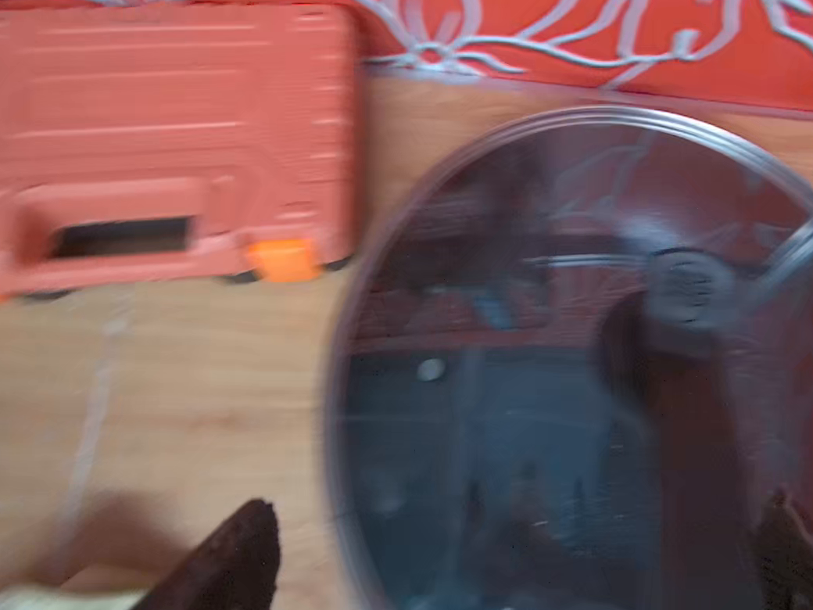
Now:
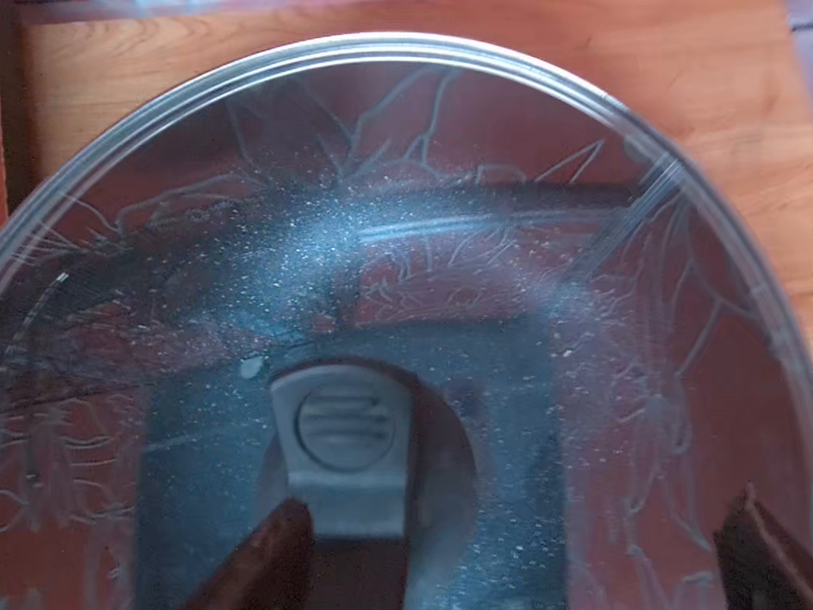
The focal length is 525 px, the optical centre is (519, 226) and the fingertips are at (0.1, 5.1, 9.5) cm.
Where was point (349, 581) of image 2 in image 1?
[700, 389]
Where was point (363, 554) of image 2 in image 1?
[708, 372]
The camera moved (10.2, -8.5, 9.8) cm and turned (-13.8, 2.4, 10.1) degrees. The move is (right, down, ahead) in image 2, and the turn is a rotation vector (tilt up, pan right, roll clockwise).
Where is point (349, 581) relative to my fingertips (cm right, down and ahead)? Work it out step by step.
Match in image 1: (700, 389)
Lens distortion: small
Without the rotation = (700, 389) rotated by (13.8, -2.4, -10.1) degrees = (683, 227)
Shift in y = 227 - 581 = -354 px
Pixels from centre = 227 - 226 = 1 px
Depth = (focal length * move down - pixels from centre * move ahead) / shift = (525 * (-8.5) - 1 * 9.8) / (-354) = (-4462.5 - 9.8) / (-354) = -4472.3 / (-354) = 12.6 cm
Right of the camera ~ -4.1 cm
Down from the camera ~ 8.0 cm
From the fingertips = (right, down, depth) - fingertips = (-4.1, 8.0, 12.6) - (0.1, 5.1, 9.5) = (-4.2, 2.9, 3.1) cm
Between the fingers? no
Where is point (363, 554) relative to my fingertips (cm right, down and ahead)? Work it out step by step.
Match in image 1: (708, 372)
Lens distortion: small
Without the rotation = (708, 372) rotated by (13.8, -2.4, -10.1) degrees = (689, 210)
Shift in y = 210 - 554 = -344 px
Pixels from centre = 210 - 226 = -16 px
Depth = (focal length * move down - pixels from centre * move ahead) / shift = (525 * (-8.5) - (-16) * 9.8) / (-344) = (-4462.5 - (-156.8)) / (-344) = -4305.7 / (-344) = 12.5 cm
Right of the camera ~ -3.7 cm
Down from the camera ~ 7.3 cm
From the fingertips = (right, down, depth) - fingertips = (-3.7, 7.3, 12.5) - (0.1, 5.1, 9.5) = (-3.8, 2.2, 3.0) cm
Between the fingers? no
